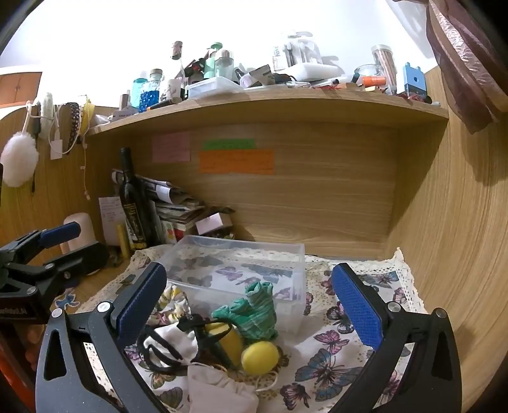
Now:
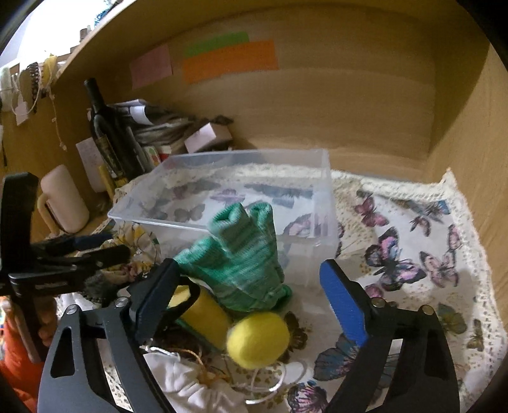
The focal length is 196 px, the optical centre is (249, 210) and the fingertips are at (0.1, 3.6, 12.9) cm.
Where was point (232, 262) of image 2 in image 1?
[254, 310]
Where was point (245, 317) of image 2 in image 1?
[255, 342]
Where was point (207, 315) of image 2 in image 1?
[232, 341]
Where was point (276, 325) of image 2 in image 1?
[271, 347]
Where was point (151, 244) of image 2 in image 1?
[184, 300]
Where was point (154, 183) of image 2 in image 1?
[170, 253]
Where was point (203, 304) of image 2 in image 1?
[231, 334]
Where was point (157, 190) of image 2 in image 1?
[172, 259]
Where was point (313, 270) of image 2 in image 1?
[291, 320]
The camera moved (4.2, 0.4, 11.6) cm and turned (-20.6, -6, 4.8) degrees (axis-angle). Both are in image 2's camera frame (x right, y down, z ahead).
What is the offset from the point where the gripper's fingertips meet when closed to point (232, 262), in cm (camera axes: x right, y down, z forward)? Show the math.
Same point in image 1: (254, 310)
Lens distortion: too large to triangulate
Estimated depth: about 10.5 cm
Right of the camera = (x - centre x) * depth / focal length = (232 - 249) * 10.5 / 196 = -0.9 cm
Down from the camera = (y - centre y) * depth / focal length = (262 - 210) * 10.5 / 196 = 2.8 cm
Offset = (right, down, depth) - fingertips = (-0.9, 2.8, 10.5) - (0.1, 3.6, 12.9) = (-1.0, -0.8, -2.4) cm
Is that point where the fingertips would close? maybe
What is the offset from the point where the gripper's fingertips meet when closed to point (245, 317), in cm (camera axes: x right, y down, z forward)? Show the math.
Same point in image 1: (255, 342)
Lens distortion: too large to triangulate
Estimated depth: about 12.4 cm
Right of the camera: about -0.2 cm
Down from the camera: about 7.5 cm
Offset = (right, down, depth) - fingertips = (-0.2, 7.5, 12.4) - (0.1, 3.6, 12.9) = (-0.3, 3.9, -0.5) cm
Is that point where the fingertips would close? no
